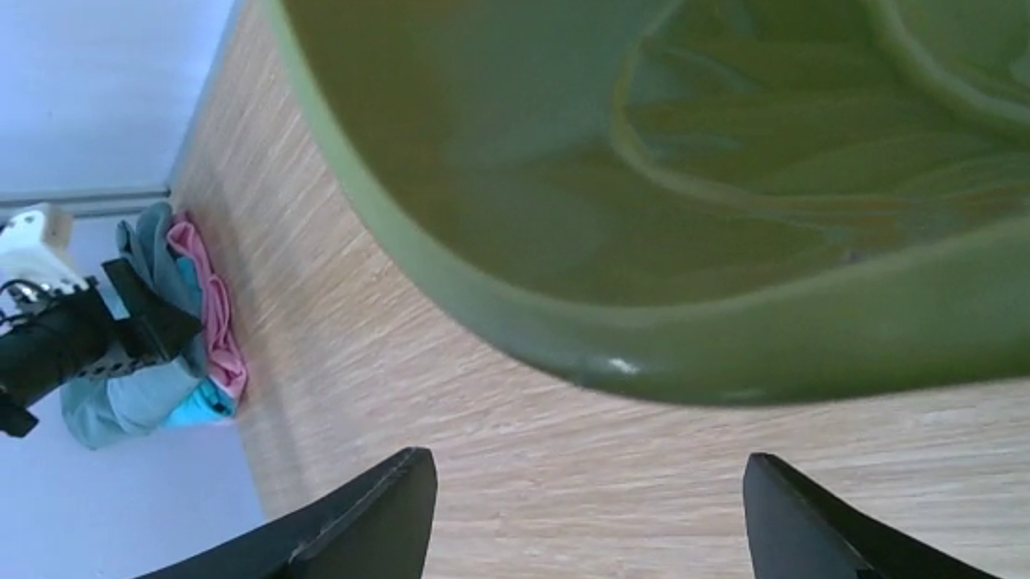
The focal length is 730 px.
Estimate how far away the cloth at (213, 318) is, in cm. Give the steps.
Real size ≈ 21.3 cm
Endpoints: (181, 215), (238, 397)
Size in pixels = √((238 - 181)² + (397 - 215)²) = 191 px
Depth = focal length · real size / size in pixels = 730 · 21.3 / 191 = 81.4 cm
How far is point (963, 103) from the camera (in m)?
0.168
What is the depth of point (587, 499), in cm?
36.6
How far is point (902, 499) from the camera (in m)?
0.234
